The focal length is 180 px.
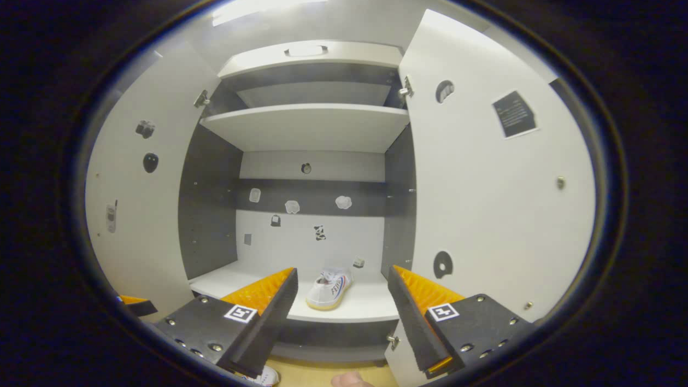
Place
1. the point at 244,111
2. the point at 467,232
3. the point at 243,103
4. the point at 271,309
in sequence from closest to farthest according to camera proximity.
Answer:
the point at 271,309 < the point at 467,232 < the point at 244,111 < the point at 243,103

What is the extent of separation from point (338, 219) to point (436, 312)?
48.9 centimetres

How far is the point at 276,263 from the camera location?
510 mm

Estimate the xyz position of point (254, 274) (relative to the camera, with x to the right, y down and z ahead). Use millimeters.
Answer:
(-268, 274, 422)

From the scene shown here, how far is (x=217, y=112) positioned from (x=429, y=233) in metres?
0.57

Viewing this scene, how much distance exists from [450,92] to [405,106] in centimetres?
18.8

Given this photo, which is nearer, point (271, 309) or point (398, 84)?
point (271, 309)

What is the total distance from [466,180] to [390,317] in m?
0.31

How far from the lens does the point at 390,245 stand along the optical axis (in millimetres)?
451

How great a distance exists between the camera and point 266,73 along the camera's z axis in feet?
1.09

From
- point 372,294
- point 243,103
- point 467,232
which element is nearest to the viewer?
point 467,232

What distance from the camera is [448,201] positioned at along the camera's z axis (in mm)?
186

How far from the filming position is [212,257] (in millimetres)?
365

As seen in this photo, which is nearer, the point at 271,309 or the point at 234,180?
the point at 271,309

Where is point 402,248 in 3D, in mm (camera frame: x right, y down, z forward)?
(132, 140, 362)

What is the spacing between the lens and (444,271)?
0.17 m

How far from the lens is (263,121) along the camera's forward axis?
0.35 meters

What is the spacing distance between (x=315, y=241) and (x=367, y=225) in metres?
0.18

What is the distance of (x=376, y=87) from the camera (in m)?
0.43

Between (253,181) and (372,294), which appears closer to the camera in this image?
(372,294)

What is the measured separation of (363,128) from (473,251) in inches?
14.97

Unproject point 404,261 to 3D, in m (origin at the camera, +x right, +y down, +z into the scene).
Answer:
(0.132, 0.167, 0.343)

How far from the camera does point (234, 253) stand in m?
0.49
